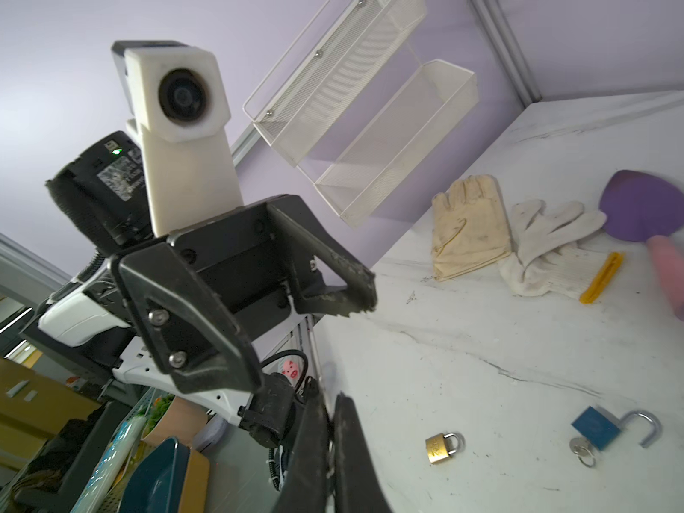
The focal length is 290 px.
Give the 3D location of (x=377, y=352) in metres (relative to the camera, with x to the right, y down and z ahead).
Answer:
(0.062, 0.161, 0.529)

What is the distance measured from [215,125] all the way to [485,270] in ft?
1.478

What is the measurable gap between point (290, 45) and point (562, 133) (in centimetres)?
52.4

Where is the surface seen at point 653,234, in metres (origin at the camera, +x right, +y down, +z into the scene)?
(0.345, -0.023, 0.338)

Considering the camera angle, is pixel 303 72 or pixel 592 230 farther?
pixel 303 72

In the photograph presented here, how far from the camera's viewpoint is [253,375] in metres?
0.087

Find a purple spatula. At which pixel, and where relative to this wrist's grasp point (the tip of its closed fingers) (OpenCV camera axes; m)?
(644, 204), offset (0.362, -0.105, 0.262)

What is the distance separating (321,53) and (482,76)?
36.5 centimetres

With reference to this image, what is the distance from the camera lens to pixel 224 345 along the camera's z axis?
0.294 feet

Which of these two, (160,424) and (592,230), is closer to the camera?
(592,230)

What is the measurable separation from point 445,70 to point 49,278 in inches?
35.87

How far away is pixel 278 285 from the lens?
0.178 metres

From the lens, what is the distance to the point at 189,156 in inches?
5.33

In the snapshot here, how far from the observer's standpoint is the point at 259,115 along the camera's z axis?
1.826 ft

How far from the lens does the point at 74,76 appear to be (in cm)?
49.1

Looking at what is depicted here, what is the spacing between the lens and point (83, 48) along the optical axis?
18.90 inches

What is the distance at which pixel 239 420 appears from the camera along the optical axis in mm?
424

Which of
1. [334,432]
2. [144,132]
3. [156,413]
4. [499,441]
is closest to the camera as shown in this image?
[334,432]
